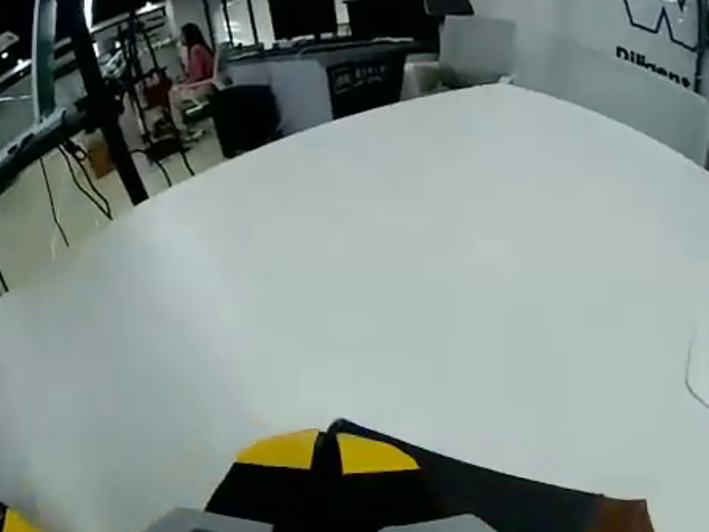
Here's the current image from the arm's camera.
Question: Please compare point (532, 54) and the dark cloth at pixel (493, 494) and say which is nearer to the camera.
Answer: dark cloth at pixel (493, 494)

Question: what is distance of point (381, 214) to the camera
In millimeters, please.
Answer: 239

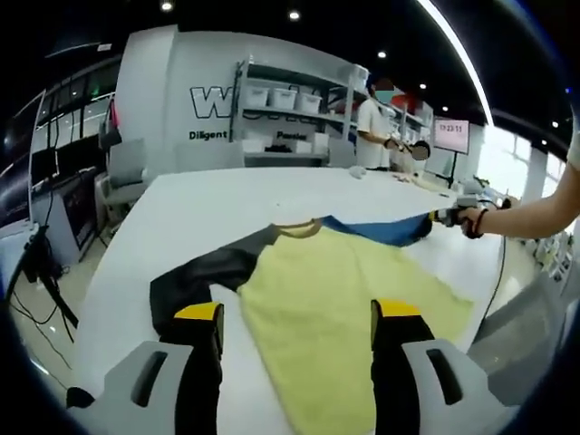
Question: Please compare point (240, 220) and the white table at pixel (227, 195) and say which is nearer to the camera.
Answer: point (240, 220)

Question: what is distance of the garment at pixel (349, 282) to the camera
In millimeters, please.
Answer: 304

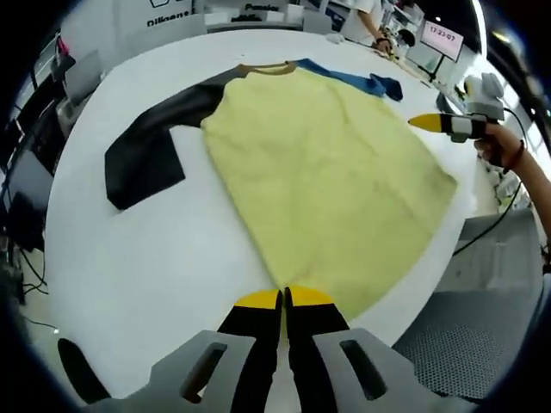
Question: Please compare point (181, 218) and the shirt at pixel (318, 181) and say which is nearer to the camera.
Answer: point (181, 218)

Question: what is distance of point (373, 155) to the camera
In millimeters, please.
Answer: 208

